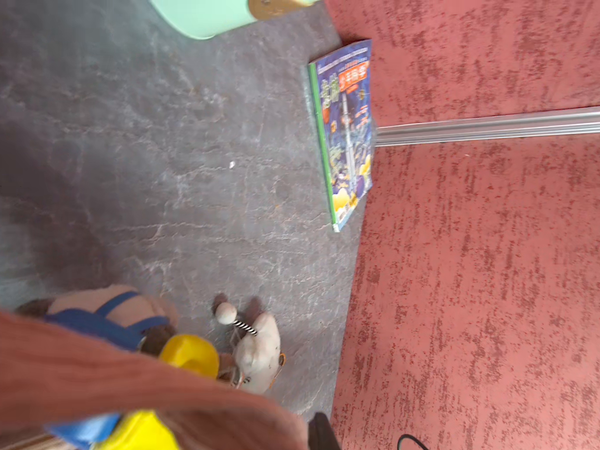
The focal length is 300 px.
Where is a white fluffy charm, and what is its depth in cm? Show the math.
Position in the image: (259, 358)
Opposite edges: (234, 350), (279, 338)
Size in pixels = sqrt((279 - 234)^2 + (350 - 338)^2) = 47 px
Actual size ≈ 5.5 cm
Distance = focal length * actual size / size in pixels = 300 * 5.5 / 47 = 35.1 cm
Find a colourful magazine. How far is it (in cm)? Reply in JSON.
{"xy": [338, 72], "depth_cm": 47.6}
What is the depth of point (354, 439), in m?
0.695
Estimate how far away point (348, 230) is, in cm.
63.1
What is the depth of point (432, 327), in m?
0.656
